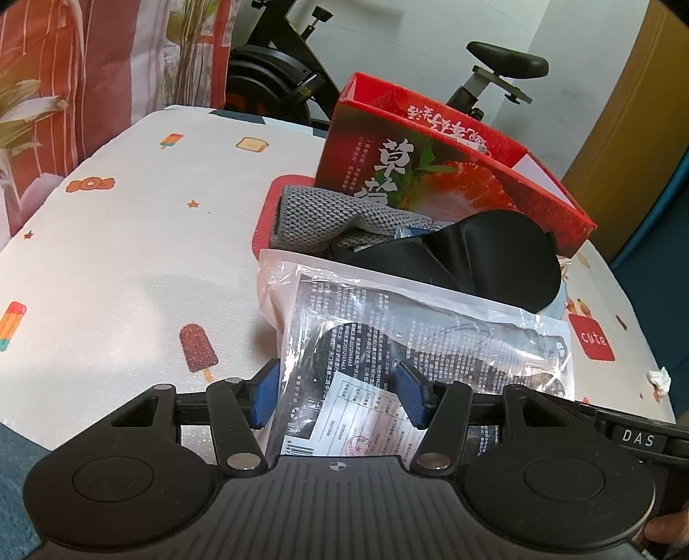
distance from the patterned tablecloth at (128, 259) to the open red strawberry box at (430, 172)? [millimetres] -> Around 269 millimetres.
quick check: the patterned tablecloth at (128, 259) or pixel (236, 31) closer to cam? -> The patterned tablecloth at (128, 259) is the nearer one.
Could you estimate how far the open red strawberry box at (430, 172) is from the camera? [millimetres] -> Estimated at 265 millimetres.
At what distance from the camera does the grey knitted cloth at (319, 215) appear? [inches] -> 9.7 inches.
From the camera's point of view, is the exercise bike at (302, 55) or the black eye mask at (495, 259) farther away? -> My answer is the exercise bike.
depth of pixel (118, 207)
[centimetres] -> Maybe 25.6 centimetres.
